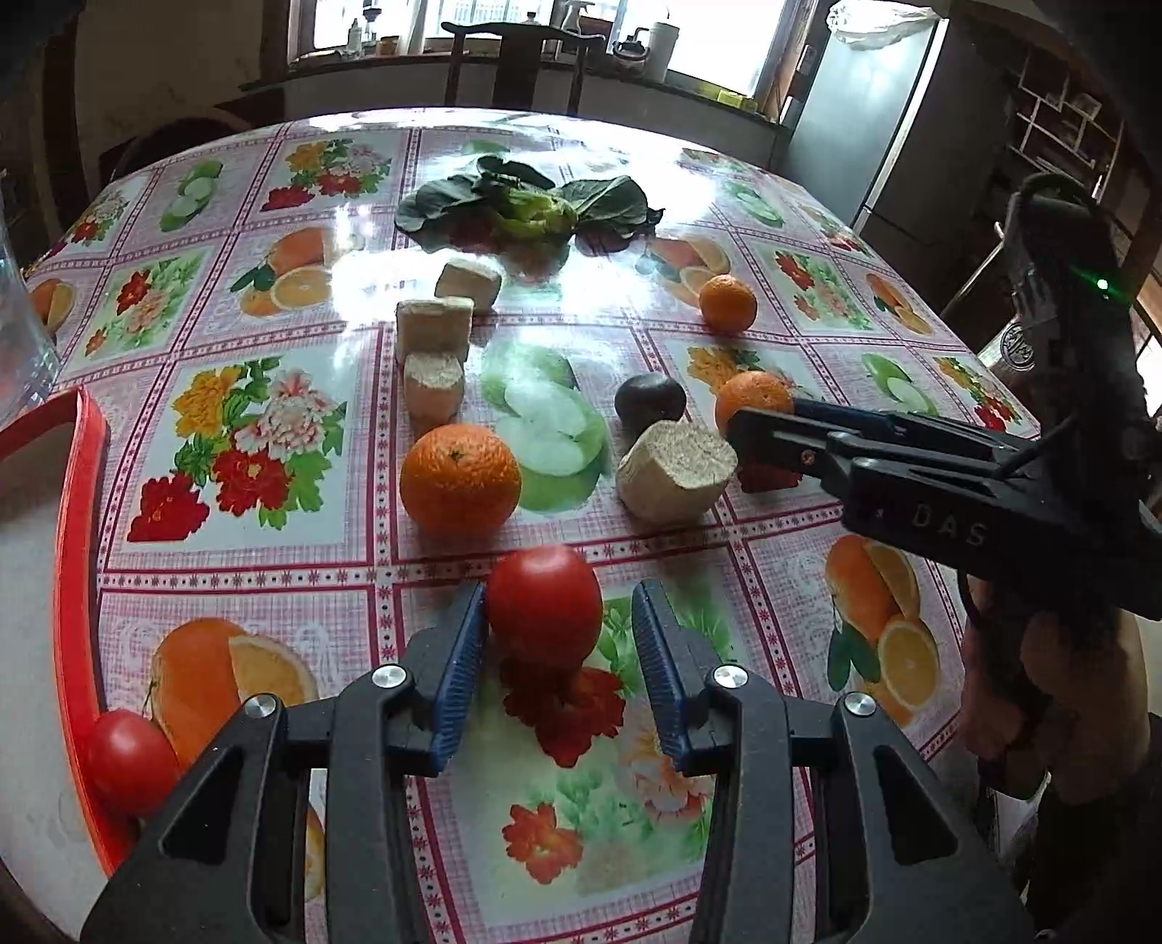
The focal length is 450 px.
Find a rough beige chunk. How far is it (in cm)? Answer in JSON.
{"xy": [680, 467], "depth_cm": 13.8}
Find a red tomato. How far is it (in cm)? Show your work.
Pixel: (542, 597)
Opposite edges: (486, 607), (602, 607)
Size in the image = 602 - 486 = 116 px
Physical size ~ 3.0 cm
Depth = focal length * physical size / size in the image = 450 * 3.0 / 116 = 11.6 cm
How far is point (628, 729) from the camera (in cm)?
11.4
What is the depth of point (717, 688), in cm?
7.4
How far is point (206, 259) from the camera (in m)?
0.199
